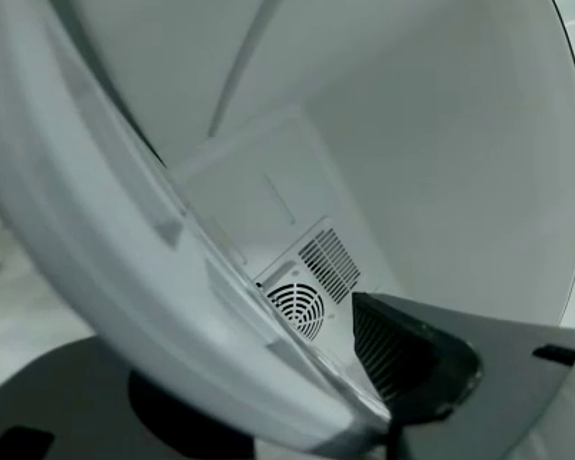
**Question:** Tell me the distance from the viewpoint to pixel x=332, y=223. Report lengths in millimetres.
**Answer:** It's roughly 219 mm from the lens.

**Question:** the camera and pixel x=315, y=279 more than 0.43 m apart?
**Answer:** no

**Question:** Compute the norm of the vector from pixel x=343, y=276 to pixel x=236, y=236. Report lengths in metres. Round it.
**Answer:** That's roughly 0.13 m.

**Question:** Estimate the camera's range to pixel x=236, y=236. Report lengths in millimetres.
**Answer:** It's about 185 mm away.

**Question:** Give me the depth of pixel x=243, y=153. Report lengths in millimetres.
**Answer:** 176 mm, roughly.

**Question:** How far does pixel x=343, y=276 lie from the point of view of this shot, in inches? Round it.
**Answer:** It's about 9 in away.

